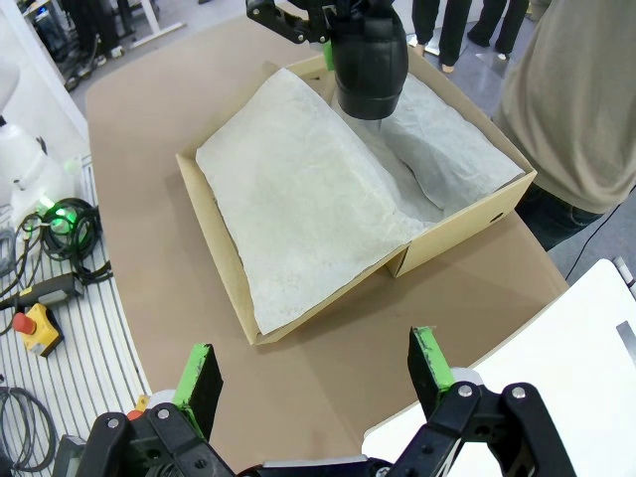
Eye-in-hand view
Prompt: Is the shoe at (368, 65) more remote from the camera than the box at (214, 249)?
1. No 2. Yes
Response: 1

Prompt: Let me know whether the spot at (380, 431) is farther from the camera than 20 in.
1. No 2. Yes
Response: 1

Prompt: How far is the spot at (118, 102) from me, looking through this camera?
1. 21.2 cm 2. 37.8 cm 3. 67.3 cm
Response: 3

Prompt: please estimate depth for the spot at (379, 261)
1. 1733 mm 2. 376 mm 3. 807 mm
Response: 2

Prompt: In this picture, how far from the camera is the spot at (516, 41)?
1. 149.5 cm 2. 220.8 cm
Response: 2

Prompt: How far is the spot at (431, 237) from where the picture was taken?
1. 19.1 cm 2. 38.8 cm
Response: 2

